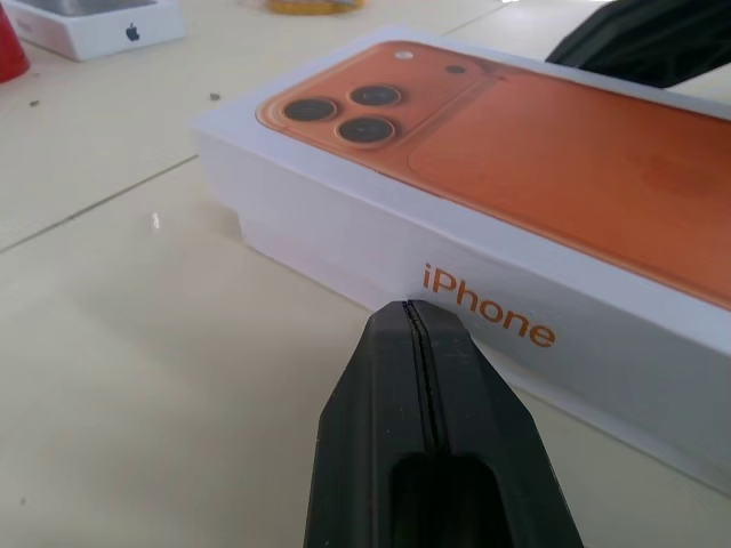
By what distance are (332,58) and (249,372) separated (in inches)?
4.14

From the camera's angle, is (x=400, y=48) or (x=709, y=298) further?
(x=400, y=48)

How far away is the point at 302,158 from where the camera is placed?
0.104 meters

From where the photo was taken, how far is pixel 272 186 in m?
0.112

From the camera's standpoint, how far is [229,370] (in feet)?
0.364

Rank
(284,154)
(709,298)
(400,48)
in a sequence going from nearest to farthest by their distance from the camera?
(709,298) → (284,154) → (400,48)

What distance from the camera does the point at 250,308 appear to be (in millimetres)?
127

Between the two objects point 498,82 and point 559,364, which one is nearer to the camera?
point 559,364

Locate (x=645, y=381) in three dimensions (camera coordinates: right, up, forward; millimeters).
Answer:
(49, -19, 78)

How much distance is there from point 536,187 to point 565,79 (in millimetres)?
64

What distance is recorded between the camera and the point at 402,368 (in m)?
0.071

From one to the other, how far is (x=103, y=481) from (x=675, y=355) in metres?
0.111

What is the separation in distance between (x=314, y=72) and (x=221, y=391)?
9.9 centimetres

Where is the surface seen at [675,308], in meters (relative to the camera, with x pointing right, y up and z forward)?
(0.051, -0.005, 0.073)

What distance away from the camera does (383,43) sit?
0.157 metres

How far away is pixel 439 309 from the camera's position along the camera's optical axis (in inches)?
3.67

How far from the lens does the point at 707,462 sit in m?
0.086

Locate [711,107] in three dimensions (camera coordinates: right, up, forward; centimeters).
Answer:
(9.6, 4.7, 12.4)

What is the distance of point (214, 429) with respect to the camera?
0.326ft

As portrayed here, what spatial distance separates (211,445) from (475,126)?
0.326ft

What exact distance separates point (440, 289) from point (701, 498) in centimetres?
6.8

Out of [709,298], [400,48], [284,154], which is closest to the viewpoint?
[709,298]

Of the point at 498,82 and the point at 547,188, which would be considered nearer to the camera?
the point at 547,188
